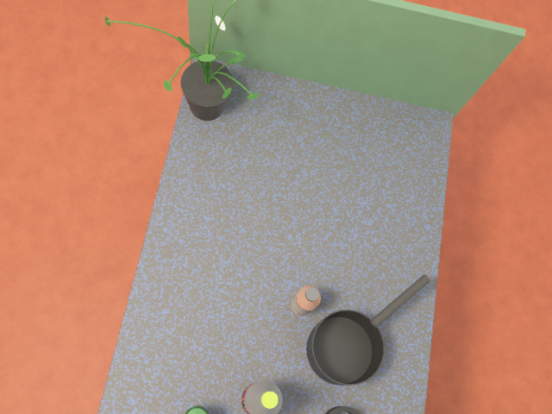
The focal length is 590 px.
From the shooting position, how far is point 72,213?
2217 millimetres

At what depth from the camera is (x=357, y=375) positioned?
1.431 metres

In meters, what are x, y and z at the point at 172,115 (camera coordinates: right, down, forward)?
(-0.414, -0.369, 2.387)

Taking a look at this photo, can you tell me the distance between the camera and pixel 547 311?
2309 millimetres

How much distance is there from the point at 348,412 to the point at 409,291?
1.047 ft

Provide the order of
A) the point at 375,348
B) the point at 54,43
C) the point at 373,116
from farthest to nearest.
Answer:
the point at 54,43 → the point at 373,116 → the point at 375,348

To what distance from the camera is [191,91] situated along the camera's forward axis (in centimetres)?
148.6

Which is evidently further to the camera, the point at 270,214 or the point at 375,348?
the point at 270,214

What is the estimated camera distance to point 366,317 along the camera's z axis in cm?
138.8

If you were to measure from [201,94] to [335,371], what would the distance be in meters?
0.755

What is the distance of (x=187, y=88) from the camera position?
58.57 inches

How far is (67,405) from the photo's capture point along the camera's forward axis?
2.012 metres

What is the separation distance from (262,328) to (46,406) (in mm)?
1004

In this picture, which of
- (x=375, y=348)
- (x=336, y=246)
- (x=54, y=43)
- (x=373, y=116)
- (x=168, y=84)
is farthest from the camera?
(x=54, y=43)

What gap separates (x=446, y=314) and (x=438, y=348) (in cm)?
13.2

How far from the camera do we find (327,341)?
144.8 centimetres

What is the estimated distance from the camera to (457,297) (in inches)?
89.97

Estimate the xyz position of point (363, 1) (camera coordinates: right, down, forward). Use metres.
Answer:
(0.195, -0.457, 1.321)

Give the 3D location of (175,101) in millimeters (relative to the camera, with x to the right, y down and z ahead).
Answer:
(-407, -428, 2407)

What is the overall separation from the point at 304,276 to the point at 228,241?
0.693 ft

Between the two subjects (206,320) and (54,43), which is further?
(54,43)

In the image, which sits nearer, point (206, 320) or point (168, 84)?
point (168, 84)

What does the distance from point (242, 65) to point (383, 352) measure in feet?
2.808
